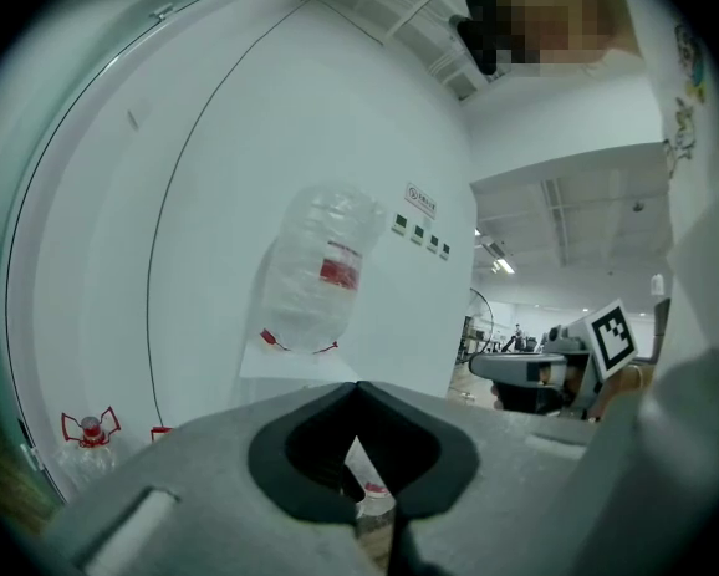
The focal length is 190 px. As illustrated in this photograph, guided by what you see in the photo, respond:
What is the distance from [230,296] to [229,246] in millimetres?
158

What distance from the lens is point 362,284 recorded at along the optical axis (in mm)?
789

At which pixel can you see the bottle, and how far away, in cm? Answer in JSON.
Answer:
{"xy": [321, 269], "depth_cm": 42.5}

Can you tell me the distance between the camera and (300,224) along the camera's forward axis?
42.7cm

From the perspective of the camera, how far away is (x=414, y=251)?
95.1 cm

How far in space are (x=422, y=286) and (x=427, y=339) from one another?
30.8 cm

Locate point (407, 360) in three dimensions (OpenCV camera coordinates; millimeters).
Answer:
(256, 385, 949)

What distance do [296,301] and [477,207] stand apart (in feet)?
5.33

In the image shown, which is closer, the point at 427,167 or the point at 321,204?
the point at 321,204

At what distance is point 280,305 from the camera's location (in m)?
0.42

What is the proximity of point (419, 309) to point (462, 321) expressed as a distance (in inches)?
19.65

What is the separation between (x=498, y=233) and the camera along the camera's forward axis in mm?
3463

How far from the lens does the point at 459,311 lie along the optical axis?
1.22 metres

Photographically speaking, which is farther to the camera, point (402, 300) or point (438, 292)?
point (438, 292)

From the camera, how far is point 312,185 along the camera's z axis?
44.4 centimetres

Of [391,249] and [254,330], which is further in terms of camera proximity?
[391,249]

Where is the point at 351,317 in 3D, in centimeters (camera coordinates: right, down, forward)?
(-3.3, 12.3, 76.5)

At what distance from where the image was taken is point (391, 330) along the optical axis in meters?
0.88
